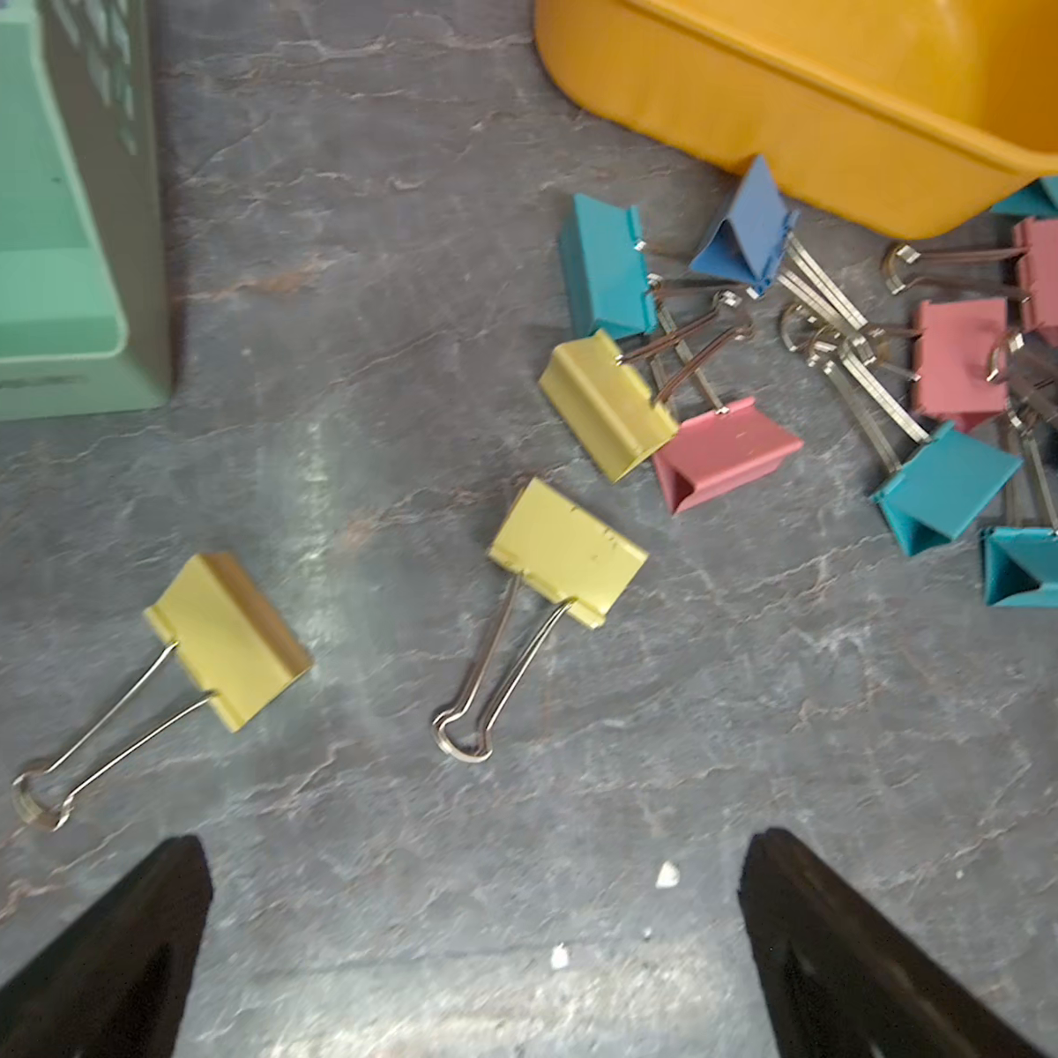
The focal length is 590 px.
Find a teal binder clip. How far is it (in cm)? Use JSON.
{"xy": [1048, 570], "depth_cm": 25.3}
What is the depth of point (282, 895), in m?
0.204
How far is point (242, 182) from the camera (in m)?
0.242
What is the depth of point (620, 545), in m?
0.219
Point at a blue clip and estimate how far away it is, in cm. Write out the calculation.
Position in the image: (601, 255)
Edges: (593, 198), (617, 338)
Apparent size = √((617 - 593)² + (338 - 198)²) = 142 px
True size ≈ 5.5 cm
Distance = focal length · true size / apparent size = 590 · 5.5 / 142 = 22.9 cm
